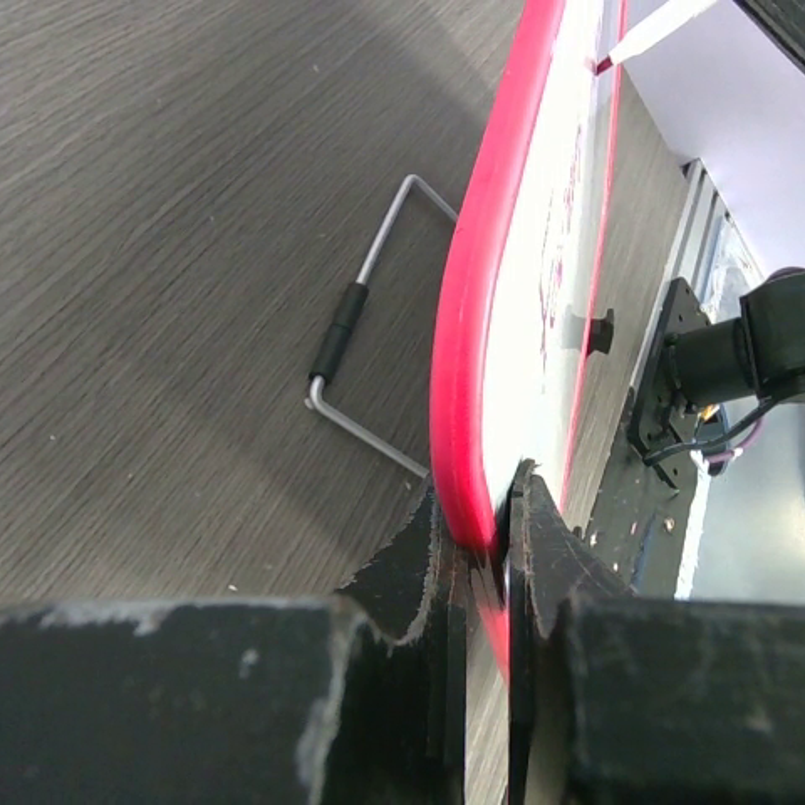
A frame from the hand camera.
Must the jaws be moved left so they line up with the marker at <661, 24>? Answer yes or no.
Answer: No
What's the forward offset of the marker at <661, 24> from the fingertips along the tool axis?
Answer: Depth-wise, along the approach, the marker at <661, 24> lies in front of the fingers by 15.5 centimeters.
